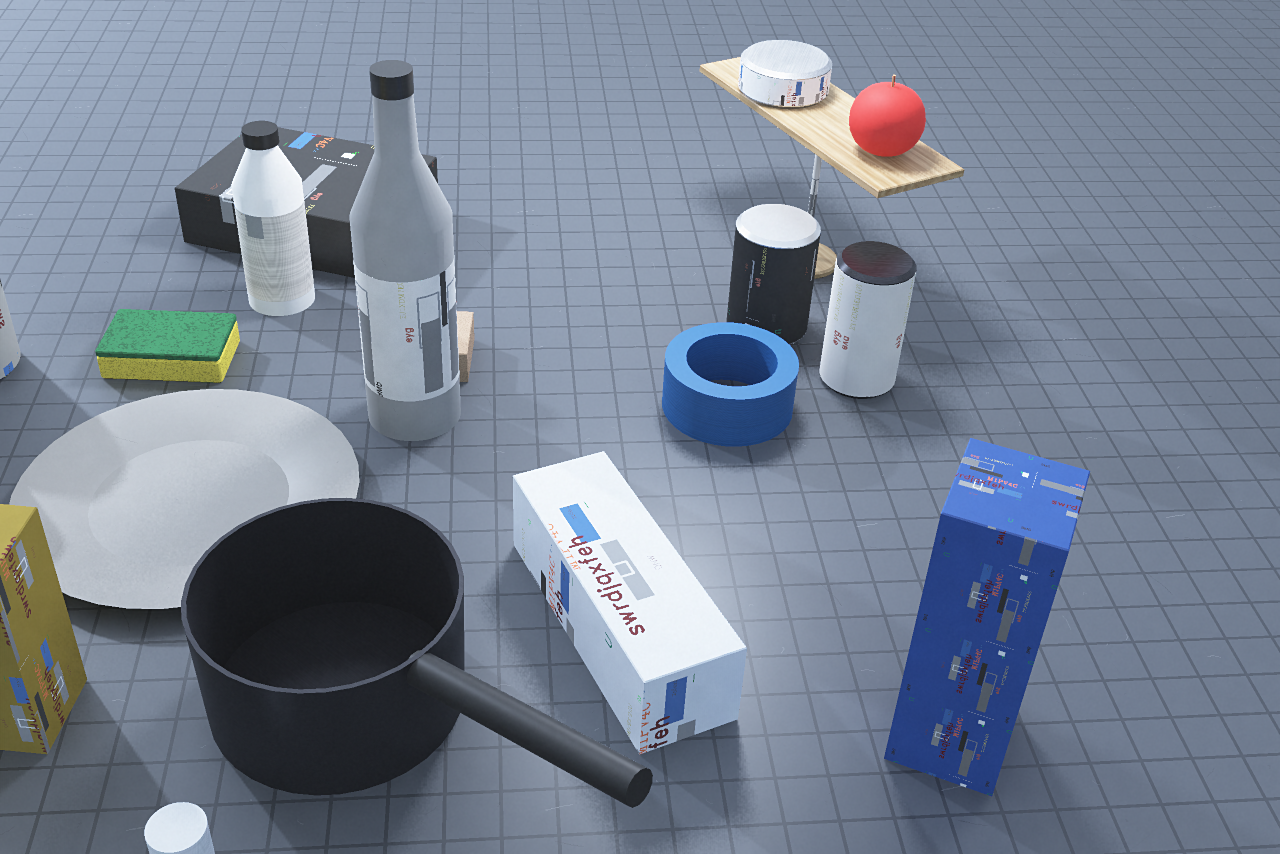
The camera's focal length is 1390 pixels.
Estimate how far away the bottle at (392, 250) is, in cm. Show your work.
Real span: about 7.4 cm
Opposite edges: (353, 254), (453, 245)
Apparent span = sqrt((453 - 353)^2 + (254 - 245)^2) = 100 px
Depth = focal length * real span / apparent span = 1390 * 7.4 / 100 = 102.9 cm
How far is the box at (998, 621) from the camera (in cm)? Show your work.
Real span: about 6.9 cm
Opposite edges: (921, 599), (1042, 634)
Apparent span = sqrt((1042 - 921)^2 + (634 - 599)^2) = 126 px
Depth = focal length * real span / apparent span = 1390 * 6.9 / 126 = 76.1 cm
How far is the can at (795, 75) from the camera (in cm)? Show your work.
Real span: about 8.2 cm
Opposite edges: (739, 70), (829, 78)
Apparent span = sqrt((829 - 739)^2 + (78 - 70)^2) = 90 px
Depth = focal length * real span / apparent span = 1390 * 8.2 / 90 = 126.6 cm
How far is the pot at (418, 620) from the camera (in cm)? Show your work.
Real span: about 15.8 cm
Opposite edges: (413, 767), (423, 519)
Apparent span = sqrt((423 - 413)^2 + (767 - 519)^2) = 248 px
Depth = focal length * real span / apparent span = 1390 * 15.8 / 248 = 88.6 cm
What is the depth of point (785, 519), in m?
1.069
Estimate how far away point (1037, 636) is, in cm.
78.3
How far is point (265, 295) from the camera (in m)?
1.247
